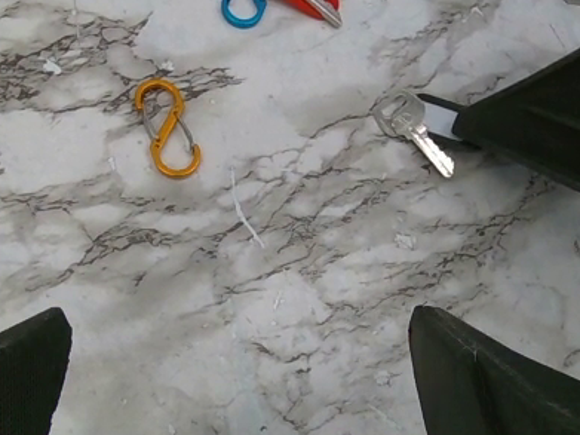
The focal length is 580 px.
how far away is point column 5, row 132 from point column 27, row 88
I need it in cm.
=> distance from point column 27, row 88 to point column 5, row 132 is roughly 2.5 cm
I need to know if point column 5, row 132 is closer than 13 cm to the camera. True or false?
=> false
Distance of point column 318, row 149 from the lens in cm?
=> The camera sees point column 318, row 149 at a depth of 29.8 cm.
